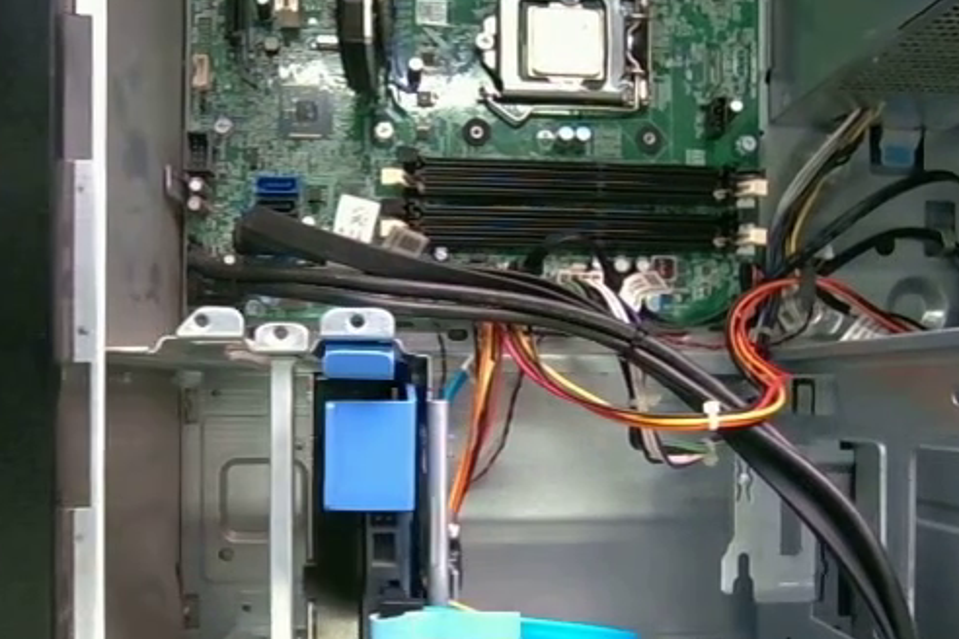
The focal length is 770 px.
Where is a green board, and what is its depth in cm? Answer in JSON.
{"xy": [273, 106], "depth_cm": 32.2}
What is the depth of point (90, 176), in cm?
17.0
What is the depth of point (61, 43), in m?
0.166
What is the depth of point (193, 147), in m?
0.313
